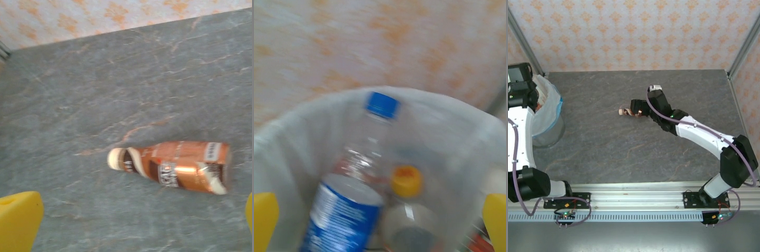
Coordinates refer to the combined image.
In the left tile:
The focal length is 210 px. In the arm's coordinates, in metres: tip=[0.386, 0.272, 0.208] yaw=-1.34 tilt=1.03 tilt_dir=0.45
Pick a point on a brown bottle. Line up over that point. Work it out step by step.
Brown bottle: pixel (175, 166)
Going straight down, the gripper lands at: (197, 228)
Error right in the picture ≈ -0.009 m
Error up in the picture ≈ 0.061 m
Picture right, in the arm's axes = (cos(yaw), sin(yaw)) = (cos(-1.34), sin(-1.34)) = (0.229, -0.973)
Picture up, in the arm's axes = (-sin(yaw), cos(yaw)) = (0.973, 0.229)
Move = error right × picture right + error up × picture up = -0.009 × (0.229, -0.973) + 0.061 × (0.973, 0.229) = (0.057, 0.023) m
New position = tip + move = (0.386, 0.272) + (0.057, 0.023) = (0.443, 0.295) m
Length of the move = √(0.057² + 0.023²) = 0.061 m
Lined up already (within 0.02 m)? 0.061 ≥ 0.02, so no
